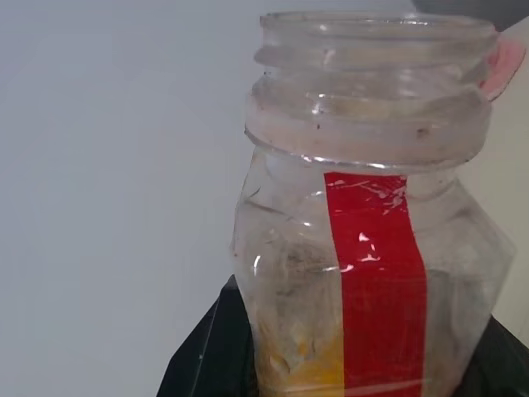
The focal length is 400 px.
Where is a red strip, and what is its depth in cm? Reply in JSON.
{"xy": [378, 252], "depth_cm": 6.1}
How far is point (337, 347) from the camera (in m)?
0.060
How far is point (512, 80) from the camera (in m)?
0.519
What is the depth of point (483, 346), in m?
0.066
